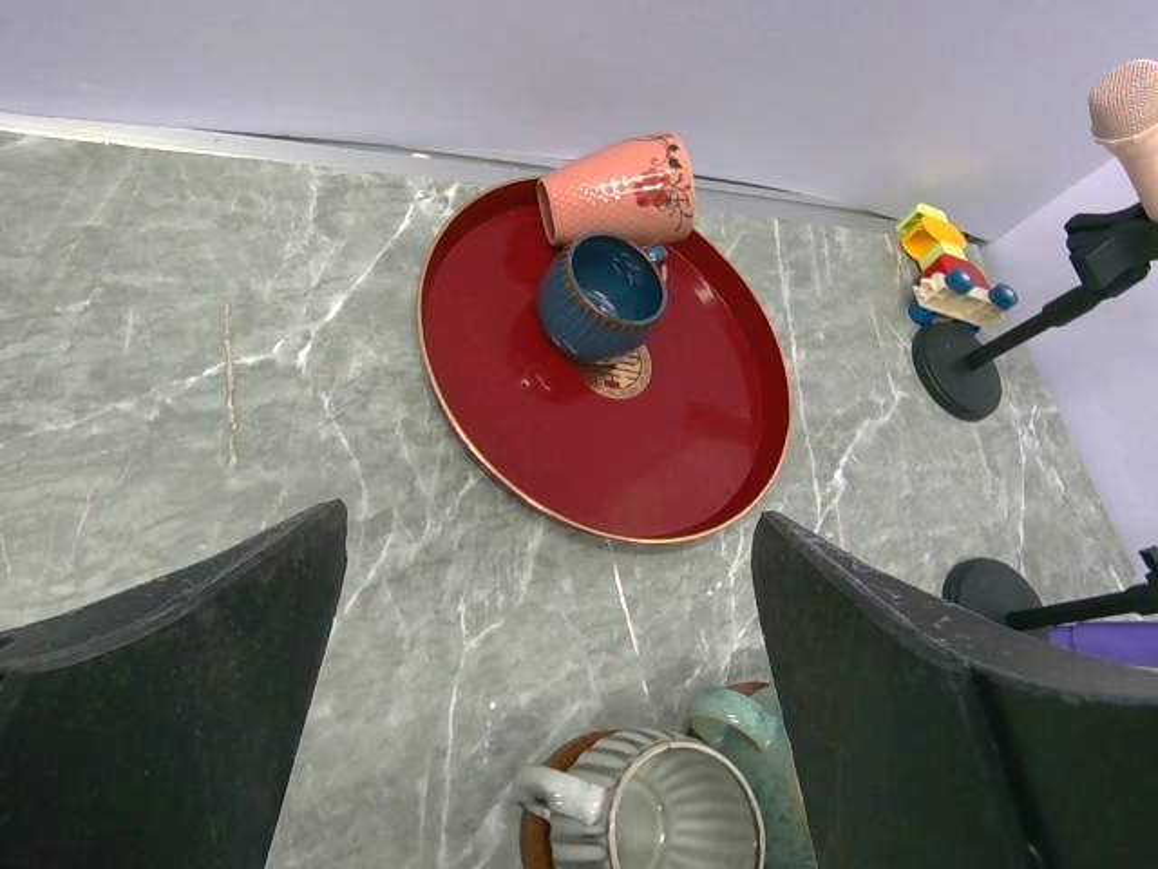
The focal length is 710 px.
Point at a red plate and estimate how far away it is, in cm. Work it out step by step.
Location: (657, 448)
Edge pixels: (419, 309), (787, 429)
Apparent size = √((787 - 419)² + (429 - 309)²) = 387 px
Physical size ≈ 29.6 cm
Depth = focal length × physical size / apparent size = 710 × 29.6 / 387 = 54.3 cm
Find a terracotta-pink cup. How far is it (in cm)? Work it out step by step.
Location: (634, 189)
Edge pixels: (539, 206), (693, 184)
Apparent size = √((693 - 539)² + (206 - 184)²) = 156 px
Physical size ≈ 11.3 cm
Depth = focal length × physical size / apparent size = 710 × 11.3 / 156 = 51.4 cm
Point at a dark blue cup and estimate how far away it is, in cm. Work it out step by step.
Location: (597, 270)
Edge pixels: (540, 297), (666, 297)
Apparent size = 666 - 540 = 126 px
Physical size ≈ 8.9 cm
Depth = focal length × physical size / apparent size = 710 × 8.9 / 126 = 50.2 cm
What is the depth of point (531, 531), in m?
0.459
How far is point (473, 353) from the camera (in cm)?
48.8
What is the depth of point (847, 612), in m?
0.096
